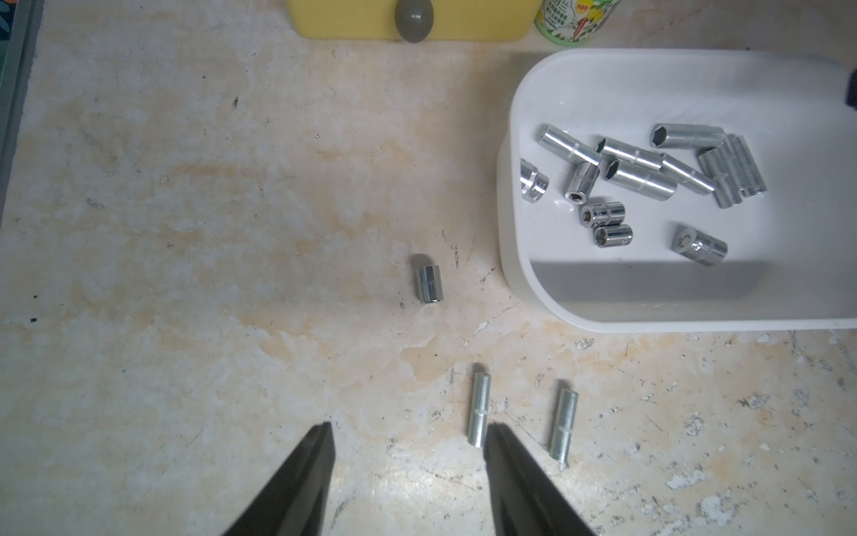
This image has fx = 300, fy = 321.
what move, relative to the hand itself, reaches the slim socket at (617, 149)
(Unit: inches)
Travel 6 inches to the right, 2 inches up and 8 inches forward.
How far do I need to slide sideways to line up with the long socket at (477, 427) (inches)?
Roughly 2 inches to the right.
quick one: wrist camera frame, up or down for the fingers to point at the short socket at (602, 215)
The answer is up.
